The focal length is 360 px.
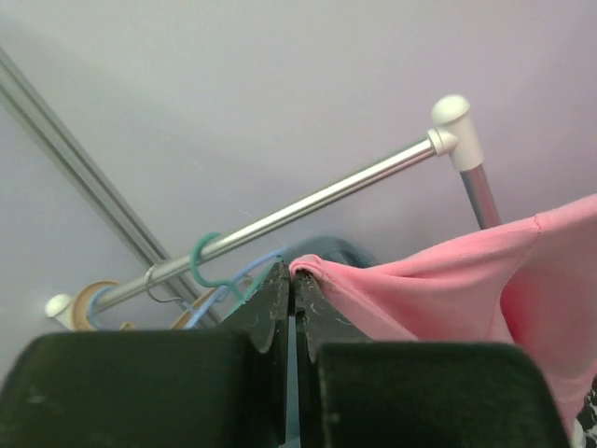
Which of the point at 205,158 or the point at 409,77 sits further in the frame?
the point at 205,158

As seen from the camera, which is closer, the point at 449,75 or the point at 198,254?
the point at 198,254

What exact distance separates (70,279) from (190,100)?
28.2 cm

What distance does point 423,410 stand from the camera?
0.033 meters

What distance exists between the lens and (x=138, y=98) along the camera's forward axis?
48.2cm

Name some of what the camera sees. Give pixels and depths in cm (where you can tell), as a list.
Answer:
- silver metal clothes rail (317,201): 34.2 cm
- green hanger hook (195,262)

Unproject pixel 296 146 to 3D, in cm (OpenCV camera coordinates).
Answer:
(-0.5, -11.4, 51.2)

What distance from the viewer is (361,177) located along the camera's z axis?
1.082 feet

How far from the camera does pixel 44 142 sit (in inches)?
19.14

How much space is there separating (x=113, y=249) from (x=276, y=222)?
32.4 centimetres

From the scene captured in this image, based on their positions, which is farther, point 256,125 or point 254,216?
point 254,216

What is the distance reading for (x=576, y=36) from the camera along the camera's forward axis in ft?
1.428

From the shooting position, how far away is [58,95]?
1.580 ft

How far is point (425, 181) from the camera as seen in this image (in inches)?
21.18

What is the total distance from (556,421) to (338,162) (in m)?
0.507

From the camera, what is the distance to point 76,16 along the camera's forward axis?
0.434 metres

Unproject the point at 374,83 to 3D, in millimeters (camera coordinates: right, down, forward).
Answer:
(96, -185, 466)

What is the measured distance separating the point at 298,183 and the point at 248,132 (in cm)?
10.4
